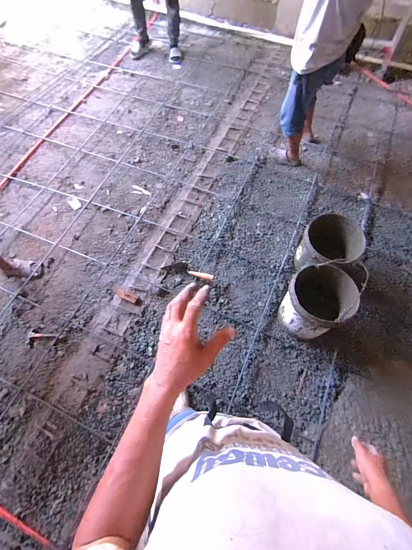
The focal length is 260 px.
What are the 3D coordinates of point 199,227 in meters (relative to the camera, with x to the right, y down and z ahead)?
(-0.047, -0.320, 1.757)

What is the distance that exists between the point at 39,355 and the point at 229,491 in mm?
1509

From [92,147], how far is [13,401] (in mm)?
1819

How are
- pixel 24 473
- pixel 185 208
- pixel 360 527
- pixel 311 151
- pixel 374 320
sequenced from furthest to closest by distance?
pixel 311 151 > pixel 185 208 > pixel 374 320 > pixel 24 473 > pixel 360 527

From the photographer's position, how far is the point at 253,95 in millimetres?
2305

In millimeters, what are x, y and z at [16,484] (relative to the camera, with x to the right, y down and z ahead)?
(-851, 938, 1159)

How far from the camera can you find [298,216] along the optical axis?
176.7 cm

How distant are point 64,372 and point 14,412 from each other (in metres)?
0.291

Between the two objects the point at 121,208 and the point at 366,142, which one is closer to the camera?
the point at 121,208

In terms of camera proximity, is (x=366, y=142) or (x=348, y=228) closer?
(x=348, y=228)

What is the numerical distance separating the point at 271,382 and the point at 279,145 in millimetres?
1725

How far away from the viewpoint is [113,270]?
1.642 metres

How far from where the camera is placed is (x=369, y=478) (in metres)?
0.561

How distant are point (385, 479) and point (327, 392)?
0.835m

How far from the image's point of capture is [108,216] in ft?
5.945

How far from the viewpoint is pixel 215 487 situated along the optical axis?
27.3cm

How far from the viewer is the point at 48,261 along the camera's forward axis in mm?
1672

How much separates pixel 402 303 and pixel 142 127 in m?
2.317

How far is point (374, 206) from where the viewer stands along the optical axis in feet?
5.882

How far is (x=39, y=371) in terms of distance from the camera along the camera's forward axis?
4.483 feet

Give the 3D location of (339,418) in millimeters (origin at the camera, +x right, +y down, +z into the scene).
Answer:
(652, 702, 1261)

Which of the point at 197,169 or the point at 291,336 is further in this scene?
the point at 197,169

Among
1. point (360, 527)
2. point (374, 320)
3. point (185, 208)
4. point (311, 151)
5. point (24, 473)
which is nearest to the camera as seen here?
point (360, 527)
